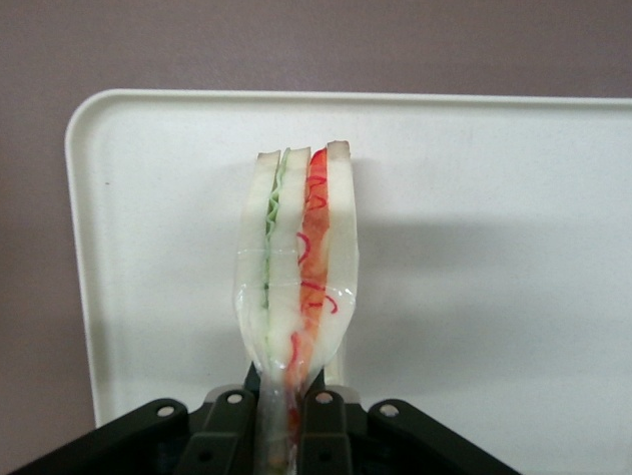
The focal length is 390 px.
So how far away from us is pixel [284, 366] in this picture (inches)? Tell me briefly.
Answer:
Relative to the camera, pixel [284, 366] sits at a depth of 4.9 in.
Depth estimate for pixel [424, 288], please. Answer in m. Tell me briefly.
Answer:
The camera sees pixel [424, 288] at a depth of 0.245 m.
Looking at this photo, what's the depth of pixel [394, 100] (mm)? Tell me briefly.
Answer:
Measured from the camera, pixel [394, 100] is 225 mm away.
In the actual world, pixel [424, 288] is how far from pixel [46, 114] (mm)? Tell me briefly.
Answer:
The Euclidean distance from pixel [424, 288] to pixel [46, 114] measures 252 mm.
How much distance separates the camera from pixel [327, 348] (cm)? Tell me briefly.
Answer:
Pixel [327, 348] sits 13.0 cm from the camera.
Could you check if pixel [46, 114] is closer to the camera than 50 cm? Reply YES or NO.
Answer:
YES.
